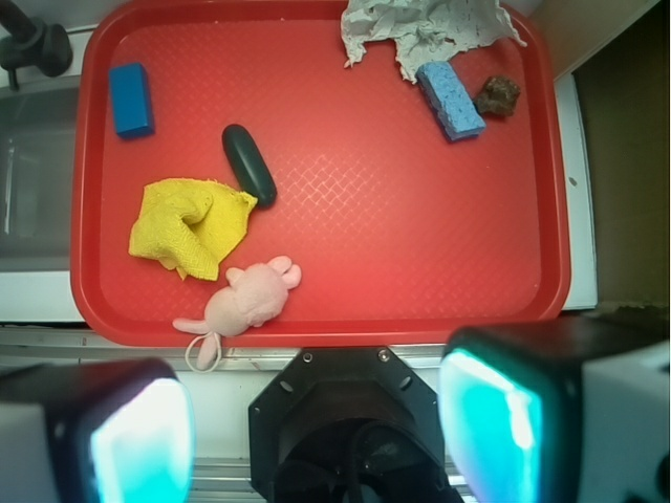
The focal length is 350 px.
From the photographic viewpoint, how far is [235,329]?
266 millimetres

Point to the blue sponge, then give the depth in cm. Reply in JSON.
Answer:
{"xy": [451, 100], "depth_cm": 28.7}

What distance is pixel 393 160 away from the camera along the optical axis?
296 millimetres

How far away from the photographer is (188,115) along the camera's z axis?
29.6cm

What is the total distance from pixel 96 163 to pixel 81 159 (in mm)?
13

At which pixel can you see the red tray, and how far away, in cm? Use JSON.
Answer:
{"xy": [440, 272], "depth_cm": 29.1}

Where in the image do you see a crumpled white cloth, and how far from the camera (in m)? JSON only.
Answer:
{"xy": [425, 26], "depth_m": 0.292}

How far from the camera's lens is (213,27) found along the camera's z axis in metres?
0.301

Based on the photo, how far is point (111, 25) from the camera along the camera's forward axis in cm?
28.7

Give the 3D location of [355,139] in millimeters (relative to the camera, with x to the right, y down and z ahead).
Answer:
(32, -100, 296)

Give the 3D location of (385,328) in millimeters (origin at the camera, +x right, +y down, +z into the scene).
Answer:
(53, 58, 276)

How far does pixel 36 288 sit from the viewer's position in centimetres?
29.4

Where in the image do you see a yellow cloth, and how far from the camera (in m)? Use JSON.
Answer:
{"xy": [194, 225], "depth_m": 0.280}

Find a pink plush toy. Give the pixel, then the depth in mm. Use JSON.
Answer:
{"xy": [252, 297], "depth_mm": 262}

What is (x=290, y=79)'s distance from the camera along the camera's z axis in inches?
11.76

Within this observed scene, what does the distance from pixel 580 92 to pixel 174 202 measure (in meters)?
0.379

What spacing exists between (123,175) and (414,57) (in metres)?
0.275

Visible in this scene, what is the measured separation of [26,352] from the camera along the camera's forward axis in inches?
11.44

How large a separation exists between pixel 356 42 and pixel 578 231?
10.22 inches

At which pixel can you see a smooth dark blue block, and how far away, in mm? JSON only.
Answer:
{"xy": [131, 100], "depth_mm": 287}
